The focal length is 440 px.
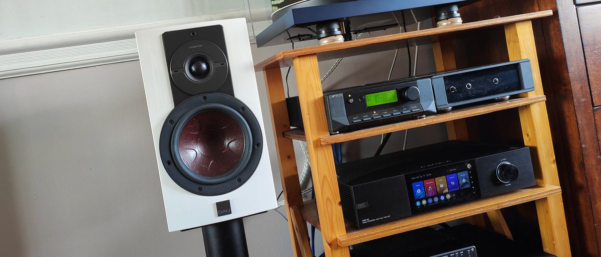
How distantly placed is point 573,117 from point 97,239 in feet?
4.03

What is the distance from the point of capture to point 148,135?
1.25 metres

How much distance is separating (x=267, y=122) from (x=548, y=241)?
793 mm

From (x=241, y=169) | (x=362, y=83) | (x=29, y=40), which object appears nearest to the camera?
(x=241, y=169)

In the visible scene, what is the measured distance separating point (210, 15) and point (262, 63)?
0.38m

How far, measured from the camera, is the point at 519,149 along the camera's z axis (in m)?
0.92

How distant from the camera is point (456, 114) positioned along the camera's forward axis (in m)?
0.87

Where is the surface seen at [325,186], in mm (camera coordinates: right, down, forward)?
(48, 112, 844)

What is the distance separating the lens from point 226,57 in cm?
88

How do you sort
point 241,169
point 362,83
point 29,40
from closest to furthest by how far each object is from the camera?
point 241,169, point 29,40, point 362,83

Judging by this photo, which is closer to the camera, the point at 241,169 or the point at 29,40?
the point at 241,169

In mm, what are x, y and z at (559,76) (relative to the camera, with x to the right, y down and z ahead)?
(564, -114, 958)

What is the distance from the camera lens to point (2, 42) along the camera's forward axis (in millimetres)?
1155

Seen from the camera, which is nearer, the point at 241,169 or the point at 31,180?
the point at 241,169

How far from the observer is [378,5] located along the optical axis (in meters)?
0.85

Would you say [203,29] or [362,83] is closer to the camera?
[203,29]

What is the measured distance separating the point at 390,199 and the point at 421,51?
0.70m

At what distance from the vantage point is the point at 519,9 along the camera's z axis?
1.03m

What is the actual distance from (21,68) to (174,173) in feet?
2.07

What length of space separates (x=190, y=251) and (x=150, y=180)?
24 centimetres

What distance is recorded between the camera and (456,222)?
4.70 ft

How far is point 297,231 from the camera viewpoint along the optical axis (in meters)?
1.09

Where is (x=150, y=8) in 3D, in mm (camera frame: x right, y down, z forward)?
(-428, -342, 1253)
